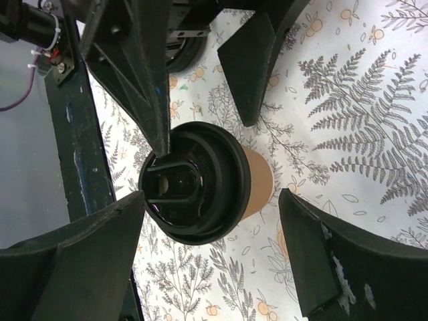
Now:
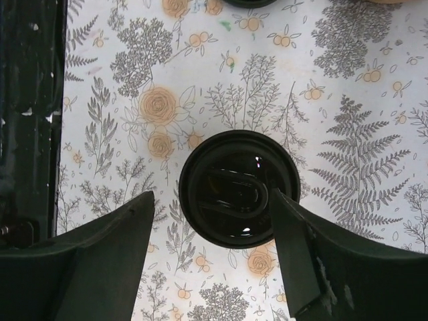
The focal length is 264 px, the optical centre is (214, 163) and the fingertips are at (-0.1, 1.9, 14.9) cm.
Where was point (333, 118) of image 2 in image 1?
[303, 87]
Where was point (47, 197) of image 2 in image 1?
[132, 289]
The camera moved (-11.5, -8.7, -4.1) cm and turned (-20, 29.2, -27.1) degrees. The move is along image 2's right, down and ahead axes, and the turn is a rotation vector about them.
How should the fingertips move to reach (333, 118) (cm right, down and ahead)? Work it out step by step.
Same point in image 1: (303, 87)
Lens distortion: small
With the camera's turn undone = (303, 87) rotated by (20, -29.2, 27.1) degrees = (221, 8)
Disparity in x = 221 - 333 = -112 px
Pixels from centre = 221 - 214 = 7 px
Depth = (focal length * move right - pixels from centre * move ahead) / disparity = (264 * (-11.5) - 7 * (-4.1)) / (-112) = (-3036 - (-28.7)) / (-112) = -3007.3 / (-112) = 26.9 cm
Right of the camera: about 12.3 cm
Down from the camera: about -4.7 cm
Offset = (right, down, depth) - fingertips = (12.3, -4.7, 26.9) - (-0.1, 1.9, 14.9) = (12.4, -6.6, 12.0) cm
Between the fingers? no
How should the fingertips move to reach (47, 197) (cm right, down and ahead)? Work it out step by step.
Same point in image 1: (132, 289)
Lens distortion: small
With the camera's turn undone = (132, 289) rotated by (20, -29.2, 27.1) degrees = (-92, 115)
Disparity in x = -92 - 47 = -139 px
Pixels from centre = -92 - 214 = -306 px
Depth = (focal length * move right - pixels from centre * move ahead) / disparity = (264 * (-11.5) - (-306) * (-4.1)) / (-139) = (-3036 - 1254.6) / (-139) = -4290.6 / (-139) = 30.9 cm
Right of the camera: about -19.8 cm
Down from the camera: about 4.1 cm
Offset = (right, down, depth) - fingertips = (-19.8, 4.1, 30.9) - (-0.1, 1.9, 14.9) = (-19.7, 2.2, 16.0) cm
Between the fingers? no
